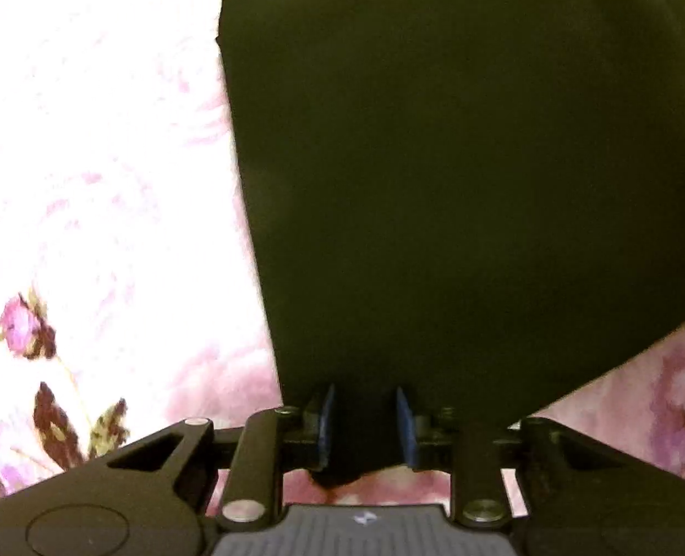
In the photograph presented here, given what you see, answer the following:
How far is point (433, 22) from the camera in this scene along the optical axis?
7.52 inches

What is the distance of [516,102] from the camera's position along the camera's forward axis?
188 mm

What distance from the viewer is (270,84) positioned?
189 mm

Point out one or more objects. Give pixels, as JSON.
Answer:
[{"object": "pink blanket", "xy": [70, 135]}, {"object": "black garment", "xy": [482, 163]}]

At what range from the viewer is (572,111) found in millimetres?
190

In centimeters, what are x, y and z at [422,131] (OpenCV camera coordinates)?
(3.8, -7.1, 18.4)

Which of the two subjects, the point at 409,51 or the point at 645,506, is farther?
the point at 409,51

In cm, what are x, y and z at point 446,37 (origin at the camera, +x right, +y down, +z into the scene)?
(5.5, -13.3, 19.0)

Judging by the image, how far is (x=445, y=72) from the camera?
187 mm

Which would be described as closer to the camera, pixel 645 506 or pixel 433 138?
pixel 645 506

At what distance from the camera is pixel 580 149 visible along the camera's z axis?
18.7cm

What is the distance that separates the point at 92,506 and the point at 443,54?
231 mm

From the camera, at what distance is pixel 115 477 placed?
64 millimetres

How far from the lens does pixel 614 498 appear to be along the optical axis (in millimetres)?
53

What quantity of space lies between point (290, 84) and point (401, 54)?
59 mm

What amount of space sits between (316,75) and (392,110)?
0.04 meters

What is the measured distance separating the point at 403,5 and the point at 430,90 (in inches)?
2.46
